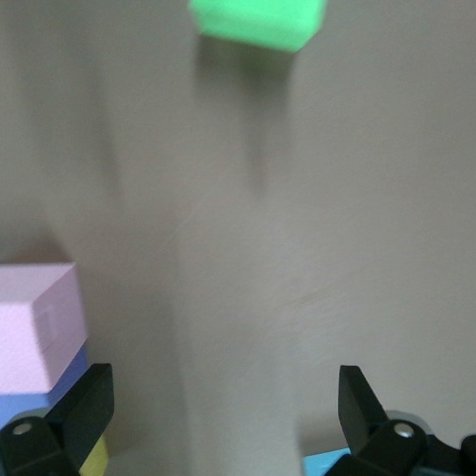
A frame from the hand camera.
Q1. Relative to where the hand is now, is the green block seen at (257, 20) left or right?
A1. Right.

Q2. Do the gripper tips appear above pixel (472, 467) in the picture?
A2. Yes.

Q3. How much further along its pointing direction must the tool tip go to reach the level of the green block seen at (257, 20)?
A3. 2.9 centimetres ahead.

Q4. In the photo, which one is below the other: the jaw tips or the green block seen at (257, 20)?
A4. In the photo, the jaw tips are below the green block seen at (257, 20).

